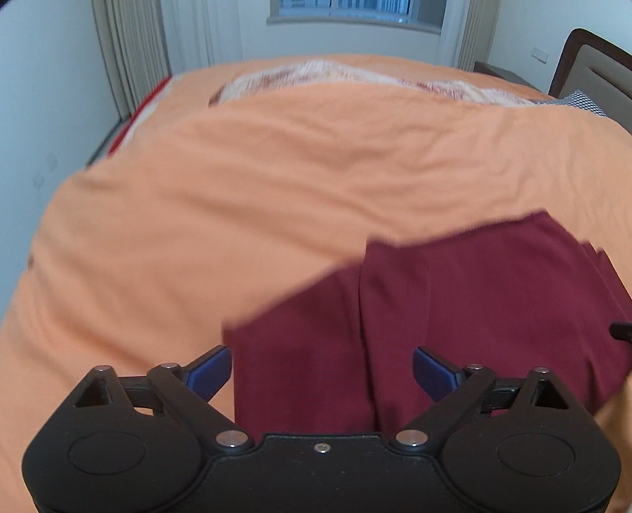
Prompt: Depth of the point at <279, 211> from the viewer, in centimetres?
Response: approximately 34.0 cm

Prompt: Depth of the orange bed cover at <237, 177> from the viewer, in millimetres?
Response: approximately 365 mm

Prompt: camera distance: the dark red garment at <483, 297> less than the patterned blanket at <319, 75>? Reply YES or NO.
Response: YES

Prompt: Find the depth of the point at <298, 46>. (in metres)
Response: approximately 2.001 m

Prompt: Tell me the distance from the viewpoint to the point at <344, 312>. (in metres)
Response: approximately 0.251 m

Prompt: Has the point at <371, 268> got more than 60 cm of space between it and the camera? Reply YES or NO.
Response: NO

